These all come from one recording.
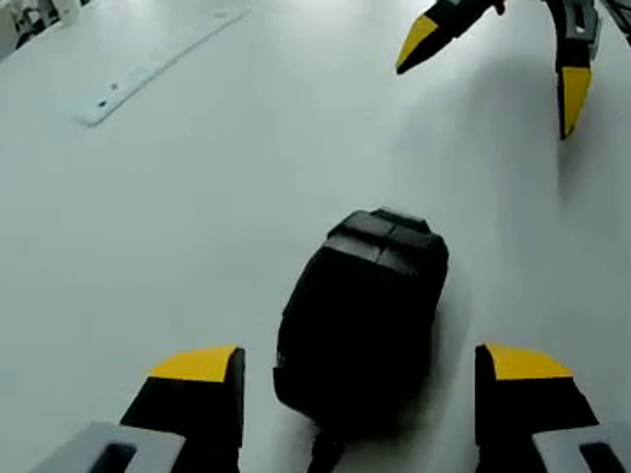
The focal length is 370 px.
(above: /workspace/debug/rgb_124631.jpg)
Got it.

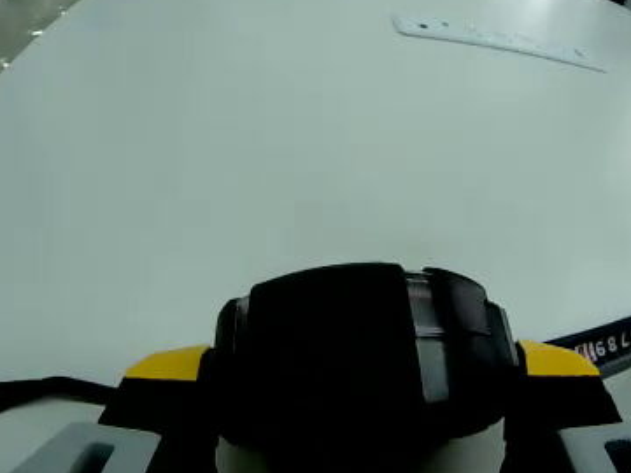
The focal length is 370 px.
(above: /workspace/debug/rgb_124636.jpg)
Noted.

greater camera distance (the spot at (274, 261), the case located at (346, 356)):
The spot at (274, 261).
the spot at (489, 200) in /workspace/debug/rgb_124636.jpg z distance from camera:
8.1 inches.
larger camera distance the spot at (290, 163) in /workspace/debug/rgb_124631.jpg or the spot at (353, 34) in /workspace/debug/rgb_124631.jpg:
The spot at (353, 34) in /workspace/debug/rgb_124631.jpg.
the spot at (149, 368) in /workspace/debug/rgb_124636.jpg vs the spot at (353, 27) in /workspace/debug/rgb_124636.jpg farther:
The spot at (353, 27) in /workspace/debug/rgb_124636.jpg.
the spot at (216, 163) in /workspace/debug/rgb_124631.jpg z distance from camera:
10.7 inches.
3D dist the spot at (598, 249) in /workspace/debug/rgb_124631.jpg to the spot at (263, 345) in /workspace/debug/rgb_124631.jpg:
8.5 inches.
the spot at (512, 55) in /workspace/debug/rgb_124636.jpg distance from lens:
13.0 inches.
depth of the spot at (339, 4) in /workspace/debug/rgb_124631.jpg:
18.1 inches.
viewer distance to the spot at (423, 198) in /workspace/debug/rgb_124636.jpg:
8.1 inches.
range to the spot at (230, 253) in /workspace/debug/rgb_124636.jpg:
7.2 inches.
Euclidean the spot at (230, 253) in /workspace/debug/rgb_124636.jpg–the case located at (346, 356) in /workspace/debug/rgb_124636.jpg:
4.8 inches.
